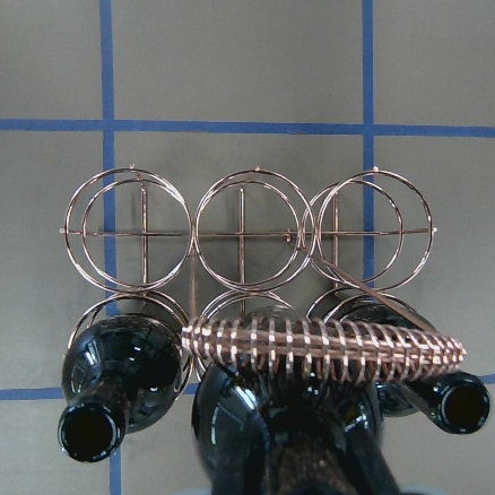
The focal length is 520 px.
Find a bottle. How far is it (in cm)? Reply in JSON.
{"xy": [122, 364], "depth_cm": 29.3}
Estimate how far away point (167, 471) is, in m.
0.482
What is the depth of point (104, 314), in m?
0.466
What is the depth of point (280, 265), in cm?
48.3
